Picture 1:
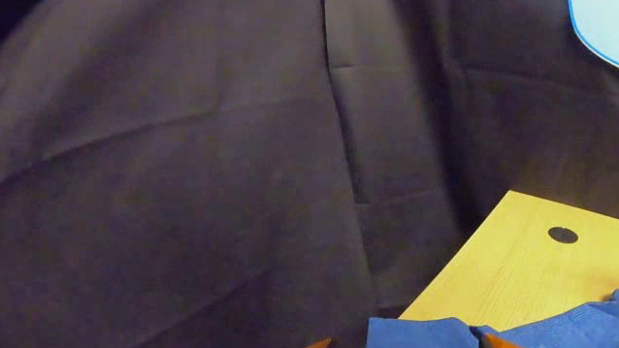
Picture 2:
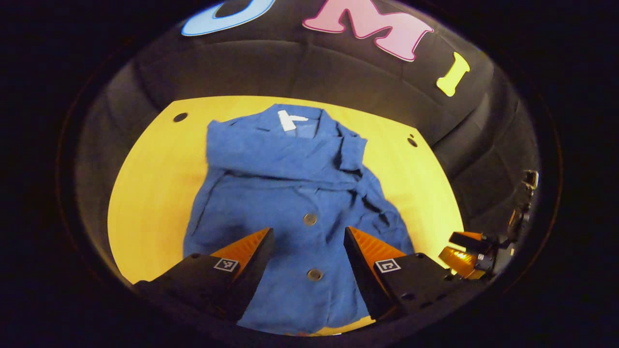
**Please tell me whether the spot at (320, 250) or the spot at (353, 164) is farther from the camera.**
The spot at (353, 164).

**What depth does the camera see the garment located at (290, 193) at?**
271 mm.

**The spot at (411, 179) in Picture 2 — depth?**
382 mm.

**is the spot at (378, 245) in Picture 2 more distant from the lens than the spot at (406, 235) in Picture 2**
No.

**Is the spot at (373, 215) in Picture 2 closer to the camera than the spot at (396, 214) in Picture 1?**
Yes.

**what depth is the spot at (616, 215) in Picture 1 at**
386 mm.

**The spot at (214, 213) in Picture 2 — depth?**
217 mm.

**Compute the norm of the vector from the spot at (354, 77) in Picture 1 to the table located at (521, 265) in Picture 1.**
523 mm.

